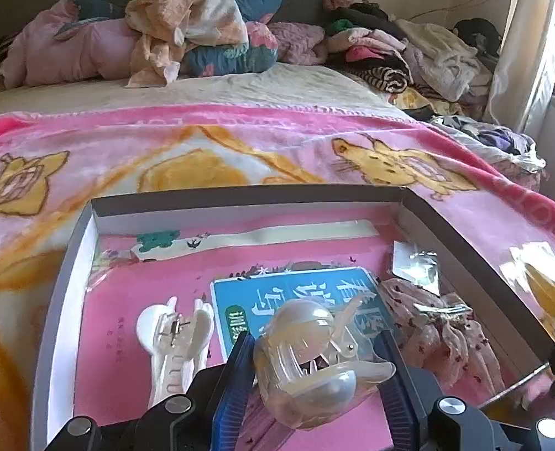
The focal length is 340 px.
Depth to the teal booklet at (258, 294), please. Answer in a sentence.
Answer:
It's about 0.23 meters away.
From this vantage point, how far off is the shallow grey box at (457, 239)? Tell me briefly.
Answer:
0.26 meters or so.
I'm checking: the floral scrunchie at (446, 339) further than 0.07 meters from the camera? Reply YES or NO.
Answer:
YES
